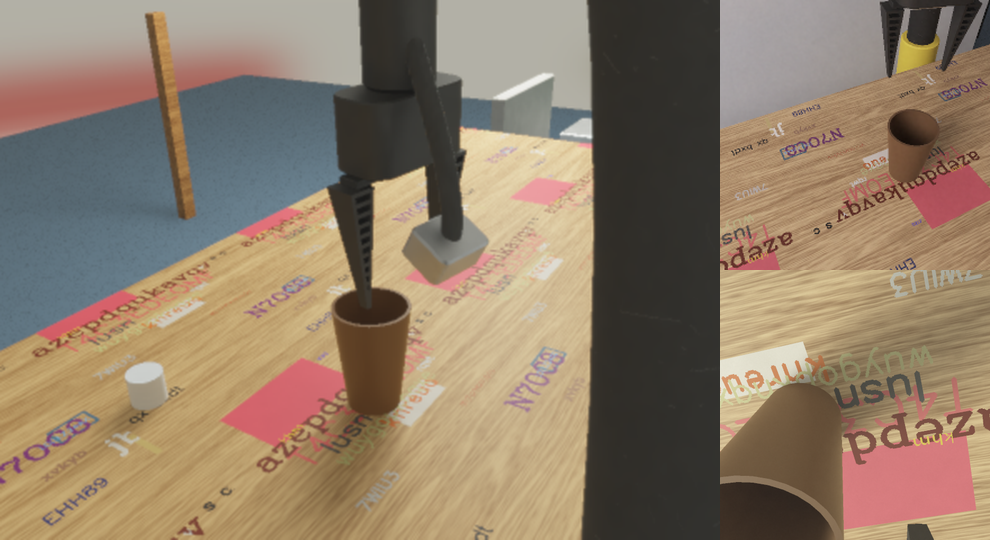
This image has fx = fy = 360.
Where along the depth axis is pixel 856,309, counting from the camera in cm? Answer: 20.2
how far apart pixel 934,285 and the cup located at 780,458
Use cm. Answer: 12.1
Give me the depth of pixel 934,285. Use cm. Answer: 19.3
